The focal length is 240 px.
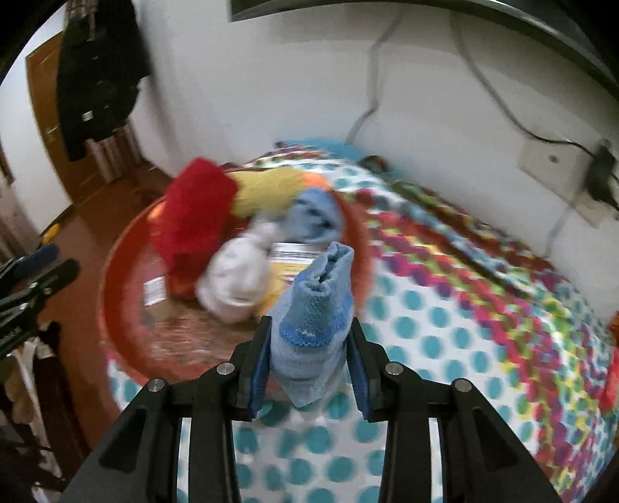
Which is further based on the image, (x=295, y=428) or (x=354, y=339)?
(x=295, y=428)

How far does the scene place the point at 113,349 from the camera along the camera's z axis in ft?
0.507

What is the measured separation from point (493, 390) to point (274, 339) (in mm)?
227

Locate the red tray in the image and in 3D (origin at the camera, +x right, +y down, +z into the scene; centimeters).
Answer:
(116, 271), at (-24.8, 1.0, 23.6)

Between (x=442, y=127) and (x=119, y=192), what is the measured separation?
7.724ft

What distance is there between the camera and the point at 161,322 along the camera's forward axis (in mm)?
215

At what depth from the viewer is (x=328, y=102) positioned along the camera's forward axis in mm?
371

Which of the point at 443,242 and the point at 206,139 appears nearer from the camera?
the point at 443,242

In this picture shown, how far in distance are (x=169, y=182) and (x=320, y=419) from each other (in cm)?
183.8

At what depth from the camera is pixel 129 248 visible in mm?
264

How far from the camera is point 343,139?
1.335 ft

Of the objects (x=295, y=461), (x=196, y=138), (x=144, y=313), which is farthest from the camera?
(x=196, y=138)

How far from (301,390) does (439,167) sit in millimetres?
371

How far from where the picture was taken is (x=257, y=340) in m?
0.092

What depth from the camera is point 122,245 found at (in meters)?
0.251

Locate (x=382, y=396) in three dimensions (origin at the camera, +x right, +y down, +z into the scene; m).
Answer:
(0.024, 0.043, 0.066)

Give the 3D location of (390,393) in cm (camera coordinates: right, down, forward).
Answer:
(2.8, 4.4, 6.8)

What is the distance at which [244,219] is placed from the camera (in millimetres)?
248
